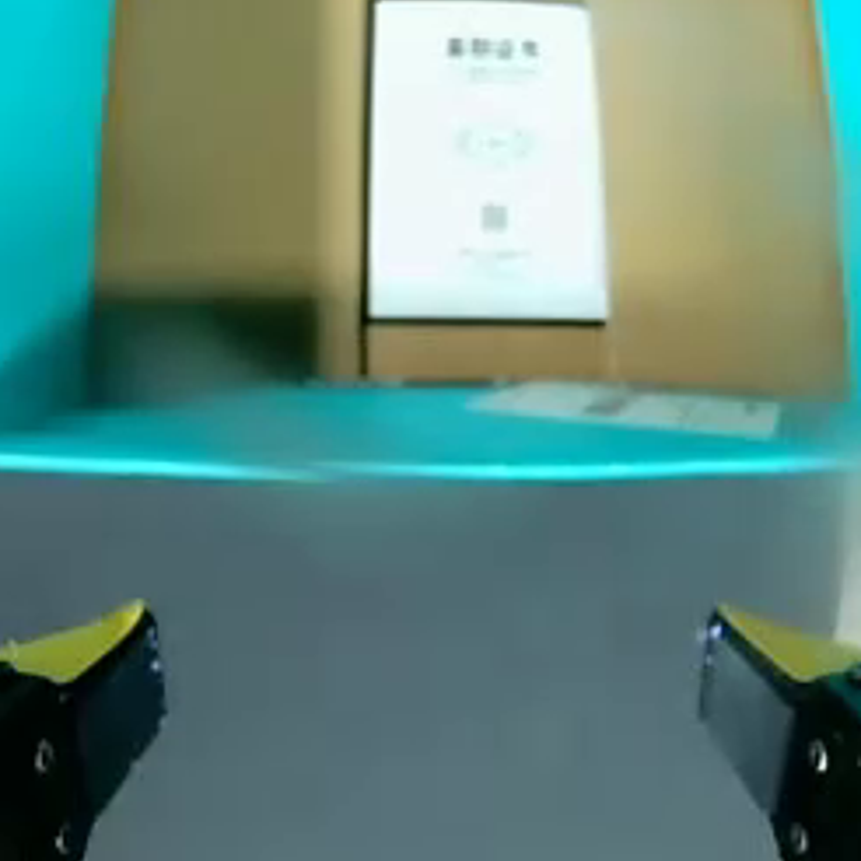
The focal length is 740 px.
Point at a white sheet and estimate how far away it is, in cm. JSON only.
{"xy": [484, 159], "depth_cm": 34.6}
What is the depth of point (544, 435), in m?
0.231
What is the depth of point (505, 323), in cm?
34.7
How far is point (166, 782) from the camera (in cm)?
34.8
